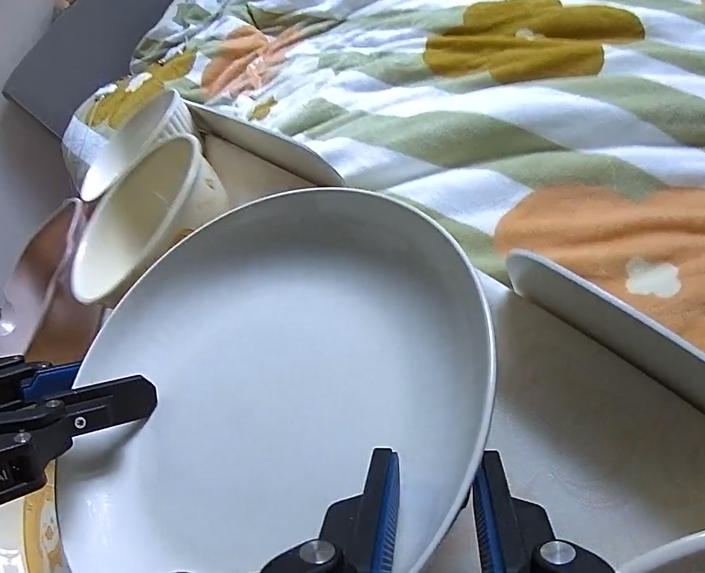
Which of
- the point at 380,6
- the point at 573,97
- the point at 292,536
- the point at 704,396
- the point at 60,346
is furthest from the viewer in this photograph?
the point at 380,6

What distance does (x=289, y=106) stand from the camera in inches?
26.44

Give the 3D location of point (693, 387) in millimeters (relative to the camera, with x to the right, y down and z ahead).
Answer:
(99, 27, 104)

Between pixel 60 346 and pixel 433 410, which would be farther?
pixel 60 346

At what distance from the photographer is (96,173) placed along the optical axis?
1.127 ft

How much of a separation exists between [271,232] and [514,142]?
1.058ft

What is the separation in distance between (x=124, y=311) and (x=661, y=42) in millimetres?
607

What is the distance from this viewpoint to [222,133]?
0.324m

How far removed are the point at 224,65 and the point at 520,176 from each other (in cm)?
73.7

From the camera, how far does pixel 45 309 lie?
254 mm

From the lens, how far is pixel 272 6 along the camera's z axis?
88.2 centimetres

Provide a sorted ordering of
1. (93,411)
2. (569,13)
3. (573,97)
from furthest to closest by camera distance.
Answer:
(569,13) > (573,97) > (93,411)

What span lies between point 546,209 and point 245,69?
2.343ft

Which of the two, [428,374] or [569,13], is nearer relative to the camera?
[428,374]

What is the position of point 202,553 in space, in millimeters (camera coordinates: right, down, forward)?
(-56, 89, 133)

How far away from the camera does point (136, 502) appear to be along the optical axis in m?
0.149

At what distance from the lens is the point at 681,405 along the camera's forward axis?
112 millimetres

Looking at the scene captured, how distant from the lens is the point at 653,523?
0.340 ft

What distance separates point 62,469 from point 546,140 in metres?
0.456

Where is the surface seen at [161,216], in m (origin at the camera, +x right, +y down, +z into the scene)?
(-0.132, -0.050, 0.293)

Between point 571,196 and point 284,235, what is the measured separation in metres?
0.292

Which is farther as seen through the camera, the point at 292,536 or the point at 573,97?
the point at 573,97

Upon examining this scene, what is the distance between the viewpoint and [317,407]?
15.8cm
